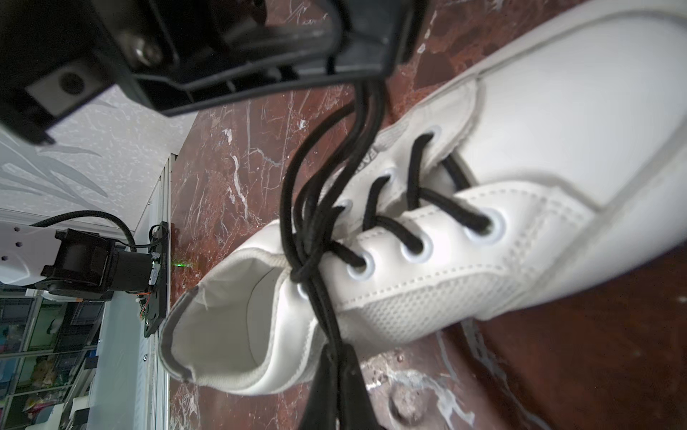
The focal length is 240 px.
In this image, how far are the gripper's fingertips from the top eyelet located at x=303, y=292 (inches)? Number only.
1.2
